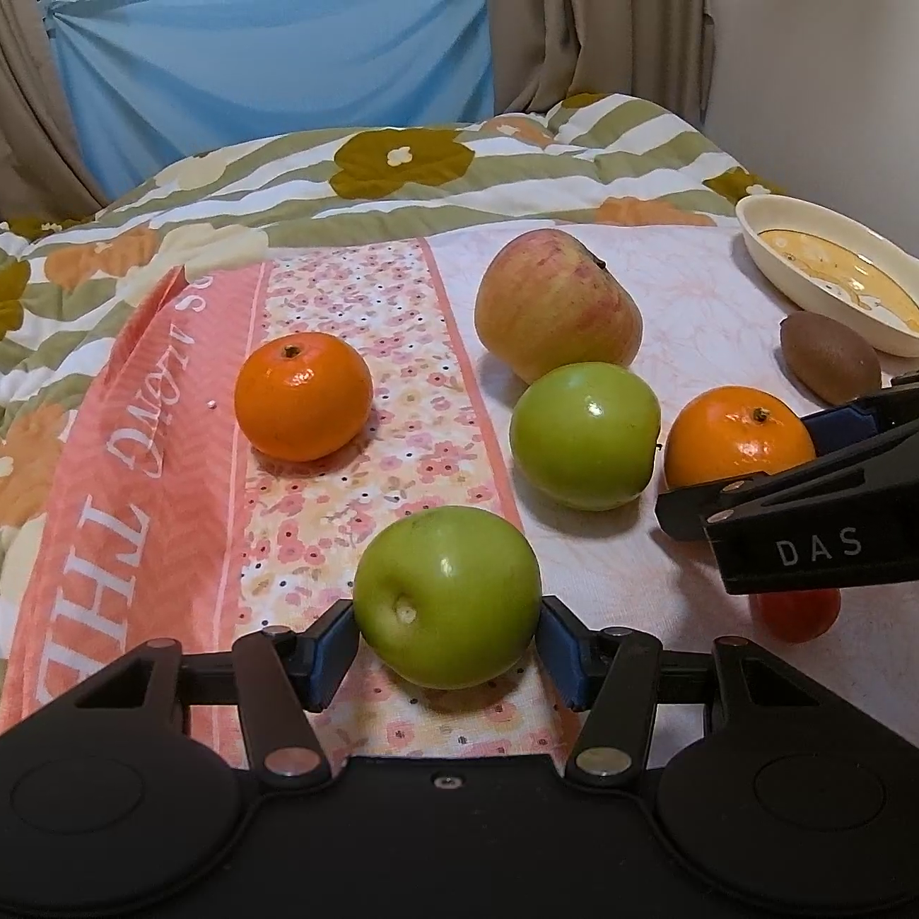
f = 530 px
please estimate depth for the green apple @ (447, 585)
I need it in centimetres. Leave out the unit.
12.8
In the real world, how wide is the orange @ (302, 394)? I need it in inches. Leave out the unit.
2.3
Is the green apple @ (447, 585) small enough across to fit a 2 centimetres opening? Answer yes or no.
no
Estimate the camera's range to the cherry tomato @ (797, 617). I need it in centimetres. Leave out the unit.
14.7
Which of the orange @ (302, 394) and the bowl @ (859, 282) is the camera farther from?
bowl
